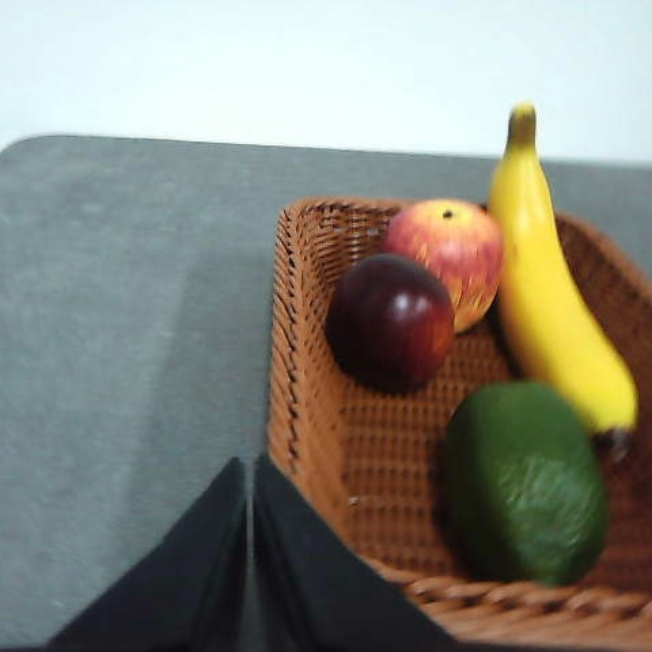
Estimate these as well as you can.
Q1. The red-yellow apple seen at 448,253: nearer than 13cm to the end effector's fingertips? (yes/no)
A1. no

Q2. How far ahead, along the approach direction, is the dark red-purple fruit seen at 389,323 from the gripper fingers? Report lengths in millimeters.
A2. 171mm

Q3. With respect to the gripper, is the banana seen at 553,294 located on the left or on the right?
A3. right

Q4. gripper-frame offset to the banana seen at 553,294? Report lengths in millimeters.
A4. 157mm right, 27mm down, 205mm forward

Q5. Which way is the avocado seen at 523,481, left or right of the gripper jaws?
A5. right

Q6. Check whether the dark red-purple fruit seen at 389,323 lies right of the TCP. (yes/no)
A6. yes

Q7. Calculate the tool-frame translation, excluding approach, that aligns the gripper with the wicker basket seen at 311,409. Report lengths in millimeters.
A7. 23mm right, 45mm down

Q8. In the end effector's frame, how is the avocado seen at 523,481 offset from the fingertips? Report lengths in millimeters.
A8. 92mm right, 52mm down, 74mm forward

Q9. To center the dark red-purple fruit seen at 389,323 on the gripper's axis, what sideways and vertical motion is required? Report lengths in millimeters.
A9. 65mm right, 31mm down

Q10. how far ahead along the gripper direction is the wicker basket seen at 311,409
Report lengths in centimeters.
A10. 11.1cm

